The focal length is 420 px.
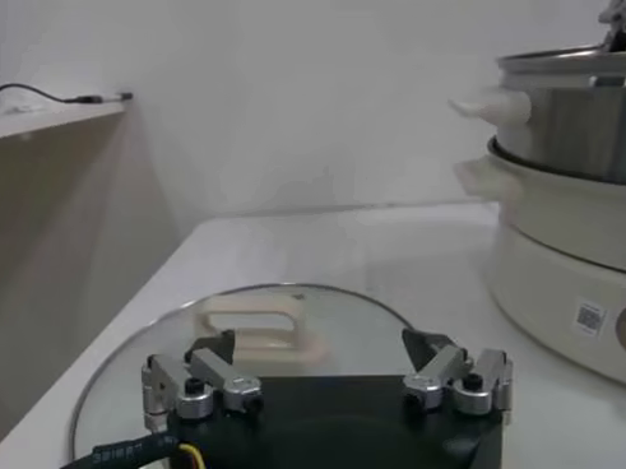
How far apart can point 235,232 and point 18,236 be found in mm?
432

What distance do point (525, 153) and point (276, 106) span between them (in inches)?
16.40

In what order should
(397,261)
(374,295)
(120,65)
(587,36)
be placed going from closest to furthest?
(374,295), (397,261), (587,36), (120,65)

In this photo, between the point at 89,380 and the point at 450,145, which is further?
the point at 450,145

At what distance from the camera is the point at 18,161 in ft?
2.274

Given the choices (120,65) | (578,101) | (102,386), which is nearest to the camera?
(578,101)

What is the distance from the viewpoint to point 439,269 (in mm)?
482

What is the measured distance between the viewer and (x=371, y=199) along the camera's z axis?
687 mm

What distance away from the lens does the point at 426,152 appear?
0.653 meters

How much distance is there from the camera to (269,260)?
0.543 metres

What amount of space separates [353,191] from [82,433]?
0.503 meters

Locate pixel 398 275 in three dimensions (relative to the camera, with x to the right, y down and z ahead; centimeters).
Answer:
(9.6, 4.7, 47.5)

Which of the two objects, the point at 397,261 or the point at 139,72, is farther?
the point at 139,72

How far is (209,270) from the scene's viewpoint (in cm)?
53.0

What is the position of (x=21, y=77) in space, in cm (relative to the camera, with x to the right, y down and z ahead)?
(-46.8, -25.2, 65.1)

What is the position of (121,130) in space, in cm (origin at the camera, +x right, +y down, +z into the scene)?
(-31.1, -16.8, 66.9)

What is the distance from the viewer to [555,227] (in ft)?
0.981

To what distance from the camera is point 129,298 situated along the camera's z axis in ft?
2.558

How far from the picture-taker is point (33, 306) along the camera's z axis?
799 millimetres

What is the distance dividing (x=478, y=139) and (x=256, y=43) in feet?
1.183

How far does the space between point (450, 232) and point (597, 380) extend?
11.37 inches

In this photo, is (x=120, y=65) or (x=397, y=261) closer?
(x=397, y=261)

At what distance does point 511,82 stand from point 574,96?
6.2cm
